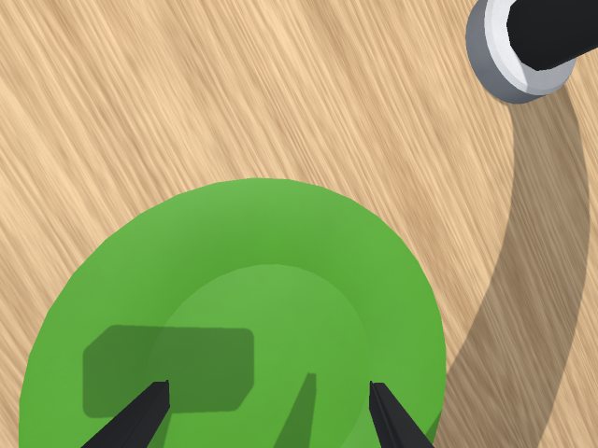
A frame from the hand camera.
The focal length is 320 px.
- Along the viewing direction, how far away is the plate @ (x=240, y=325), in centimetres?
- About 18.4 cm.
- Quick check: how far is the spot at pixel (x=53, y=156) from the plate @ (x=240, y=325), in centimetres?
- About 13.3 cm.
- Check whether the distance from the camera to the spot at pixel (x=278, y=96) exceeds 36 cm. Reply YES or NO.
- NO.
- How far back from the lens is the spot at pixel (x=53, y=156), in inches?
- About 6.4 in.
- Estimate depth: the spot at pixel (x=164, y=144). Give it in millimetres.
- About 179 mm.
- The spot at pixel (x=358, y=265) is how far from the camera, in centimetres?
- About 19.9 cm.
